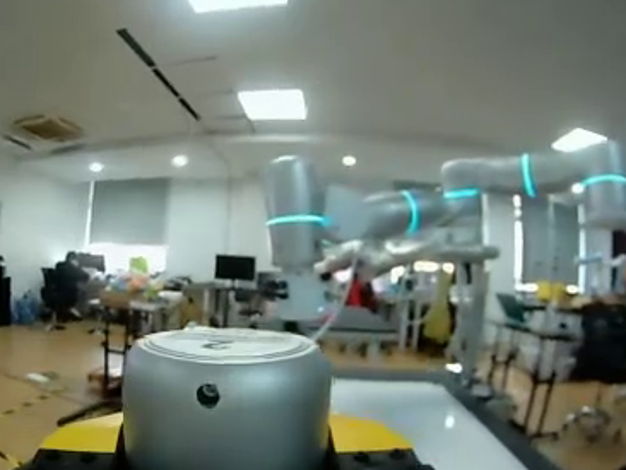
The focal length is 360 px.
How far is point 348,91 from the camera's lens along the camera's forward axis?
320.6cm

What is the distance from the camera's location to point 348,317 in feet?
6.84

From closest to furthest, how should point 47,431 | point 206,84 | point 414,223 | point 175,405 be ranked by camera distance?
point 175,405
point 414,223
point 47,431
point 206,84

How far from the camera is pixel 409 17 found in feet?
6.84

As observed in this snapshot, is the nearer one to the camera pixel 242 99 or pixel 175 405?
pixel 175 405

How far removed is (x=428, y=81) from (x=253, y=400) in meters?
3.32

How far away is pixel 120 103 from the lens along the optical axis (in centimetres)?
311.0

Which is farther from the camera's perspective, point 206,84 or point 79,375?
point 206,84

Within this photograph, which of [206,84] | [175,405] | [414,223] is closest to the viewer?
[175,405]

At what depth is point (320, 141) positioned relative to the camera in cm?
421.4

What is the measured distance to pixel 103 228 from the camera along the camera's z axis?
16.068 ft

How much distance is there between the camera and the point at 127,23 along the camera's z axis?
193.5 centimetres

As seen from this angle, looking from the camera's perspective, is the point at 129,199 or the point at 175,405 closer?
the point at 175,405

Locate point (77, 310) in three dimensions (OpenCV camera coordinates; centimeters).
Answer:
(-328.0, 104.9, 425.5)

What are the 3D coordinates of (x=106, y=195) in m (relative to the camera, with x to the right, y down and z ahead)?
(-3.160, -0.667, 4.967)

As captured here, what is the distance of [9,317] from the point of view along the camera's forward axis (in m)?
3.56

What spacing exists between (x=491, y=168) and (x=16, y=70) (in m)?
3.39

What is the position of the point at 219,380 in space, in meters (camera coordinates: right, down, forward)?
(-0.017, 0.029, 0.065)

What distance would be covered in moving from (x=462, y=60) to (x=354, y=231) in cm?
259.0

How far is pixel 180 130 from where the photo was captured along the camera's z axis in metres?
4.02

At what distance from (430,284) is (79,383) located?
4314mm

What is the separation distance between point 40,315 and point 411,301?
17.336ft

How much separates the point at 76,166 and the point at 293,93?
11.278ft
